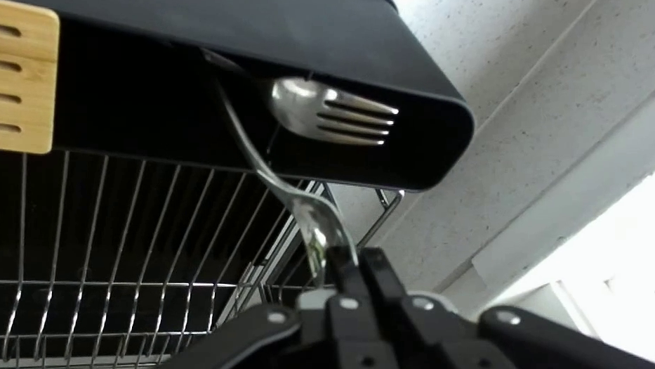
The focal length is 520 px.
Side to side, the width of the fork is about 24 millimeters.
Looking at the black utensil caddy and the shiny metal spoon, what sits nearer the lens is the shiny metal spoon.
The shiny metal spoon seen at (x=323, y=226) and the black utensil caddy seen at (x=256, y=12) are 115 millimeters apart.
